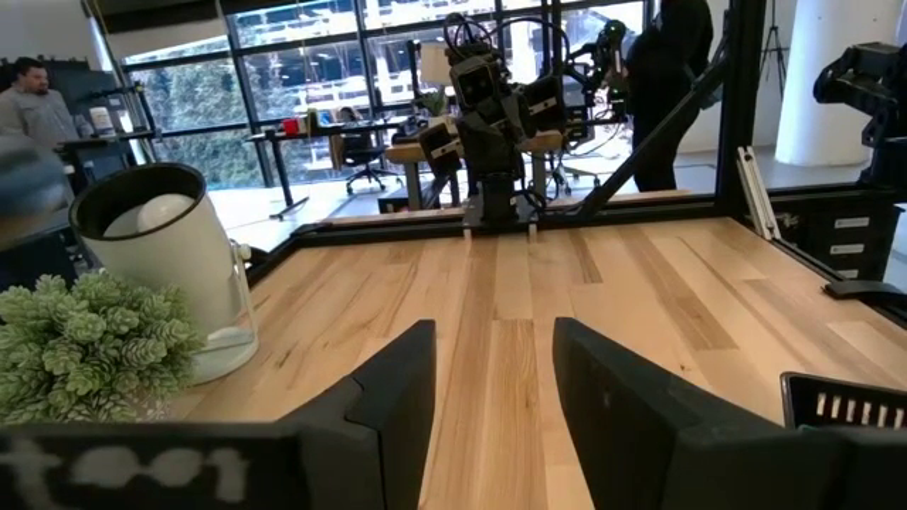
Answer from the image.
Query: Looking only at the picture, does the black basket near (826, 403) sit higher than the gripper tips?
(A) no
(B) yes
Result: (A) no
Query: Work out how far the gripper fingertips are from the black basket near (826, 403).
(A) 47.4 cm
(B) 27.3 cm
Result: (B) 27.3 cm
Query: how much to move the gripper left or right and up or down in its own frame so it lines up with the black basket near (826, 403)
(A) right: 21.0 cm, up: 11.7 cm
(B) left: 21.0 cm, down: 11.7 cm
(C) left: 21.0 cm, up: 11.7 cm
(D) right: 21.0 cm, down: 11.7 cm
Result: (D) right: 21.0 cm, down: 11.7 cm
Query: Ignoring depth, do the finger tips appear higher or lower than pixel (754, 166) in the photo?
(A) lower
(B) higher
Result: (A) lower
